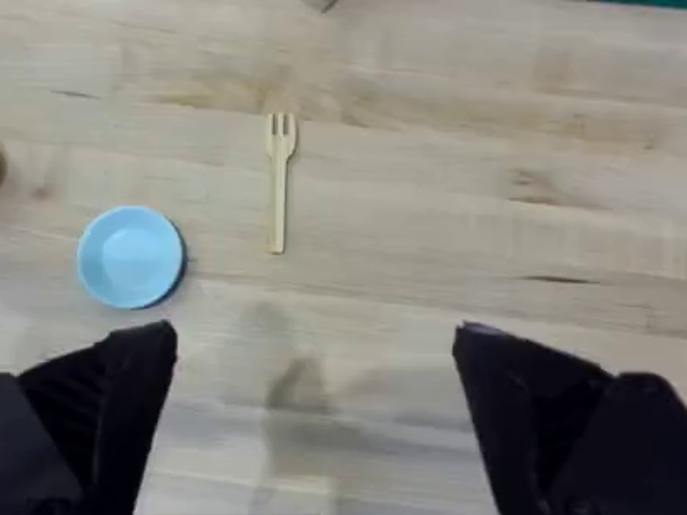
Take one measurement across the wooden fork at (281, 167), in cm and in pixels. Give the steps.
Actual span ~ 11.0 cm
Edges: (281, 114), (281, 252)
Apparent span = 252 - 114 = 138 px
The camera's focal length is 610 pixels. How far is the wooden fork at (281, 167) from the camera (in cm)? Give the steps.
Depth = focal length * actual span / apparent span = 610 * 11.0 / 138 = 48.6 cm
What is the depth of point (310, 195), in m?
0.475
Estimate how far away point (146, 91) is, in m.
0.488
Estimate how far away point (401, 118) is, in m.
0.483
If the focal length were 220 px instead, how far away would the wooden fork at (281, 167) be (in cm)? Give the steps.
Depth = focal length * actual span / apparent span = 220 * 11.0 / 138 = 17.5 cm
